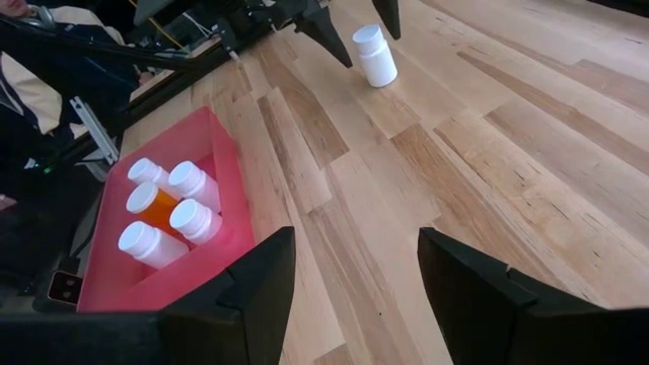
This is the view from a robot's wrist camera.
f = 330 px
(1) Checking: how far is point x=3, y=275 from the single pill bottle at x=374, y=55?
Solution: 264.2 cm
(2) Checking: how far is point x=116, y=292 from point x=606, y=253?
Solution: 47.9 cm
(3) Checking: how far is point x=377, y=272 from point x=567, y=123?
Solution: 22.0 cm
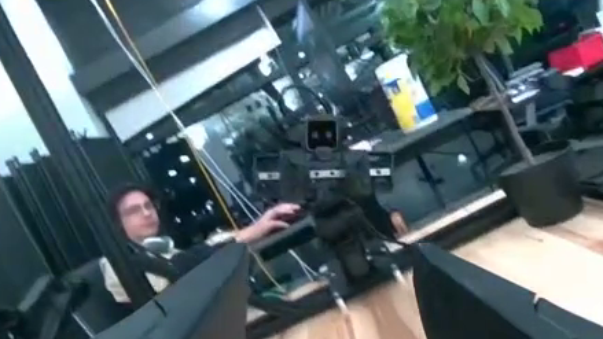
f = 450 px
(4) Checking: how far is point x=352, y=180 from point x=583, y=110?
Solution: 311.2 cm
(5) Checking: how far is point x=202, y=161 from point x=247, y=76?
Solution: 79.4 cm
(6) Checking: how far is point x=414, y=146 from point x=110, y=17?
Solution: 314.9 cm
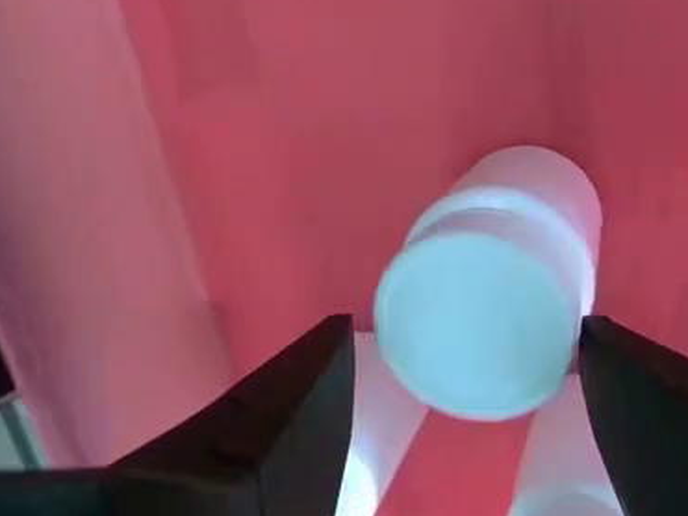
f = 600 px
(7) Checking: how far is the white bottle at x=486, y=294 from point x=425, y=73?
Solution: 8.6 cm
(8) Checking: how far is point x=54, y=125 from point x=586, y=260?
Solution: 15.0 cm
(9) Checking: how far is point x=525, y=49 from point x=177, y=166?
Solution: 12.1 cm
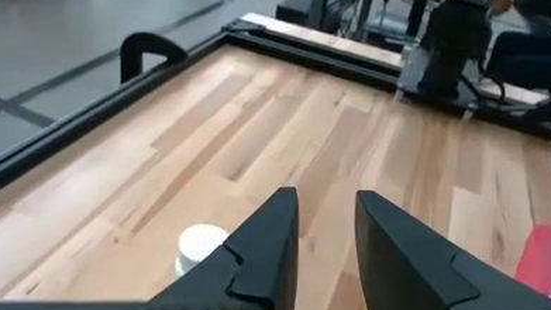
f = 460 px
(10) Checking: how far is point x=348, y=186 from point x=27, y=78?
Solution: 216.2 cm
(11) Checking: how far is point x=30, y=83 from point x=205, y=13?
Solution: 145.0 cm
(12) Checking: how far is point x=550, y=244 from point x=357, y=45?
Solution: 56.3 cm
